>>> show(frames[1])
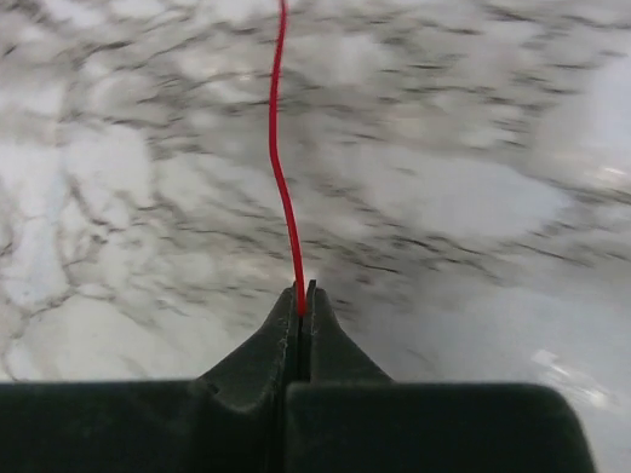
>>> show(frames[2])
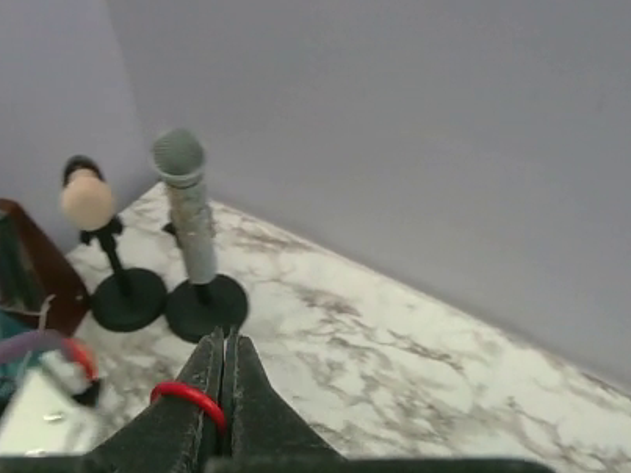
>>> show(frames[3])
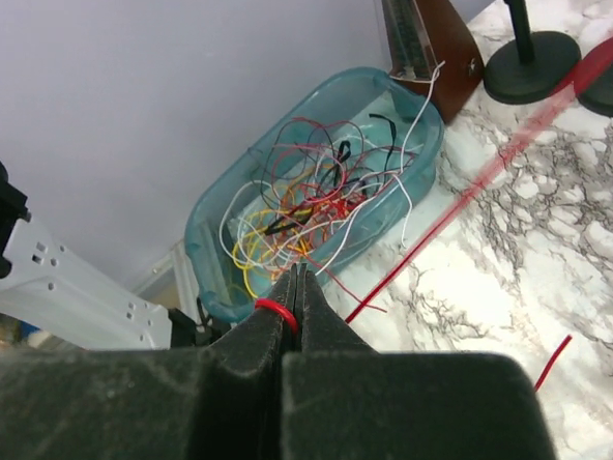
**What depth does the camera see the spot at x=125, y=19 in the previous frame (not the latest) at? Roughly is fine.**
34 in

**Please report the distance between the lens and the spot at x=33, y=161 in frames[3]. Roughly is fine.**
22 in

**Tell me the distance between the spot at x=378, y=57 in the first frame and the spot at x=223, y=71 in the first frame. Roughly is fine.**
2 in

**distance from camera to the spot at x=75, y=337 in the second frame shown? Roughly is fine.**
31 in

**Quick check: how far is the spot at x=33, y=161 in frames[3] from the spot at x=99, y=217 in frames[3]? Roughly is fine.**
5 in

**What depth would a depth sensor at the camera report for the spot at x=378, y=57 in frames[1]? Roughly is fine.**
6 in

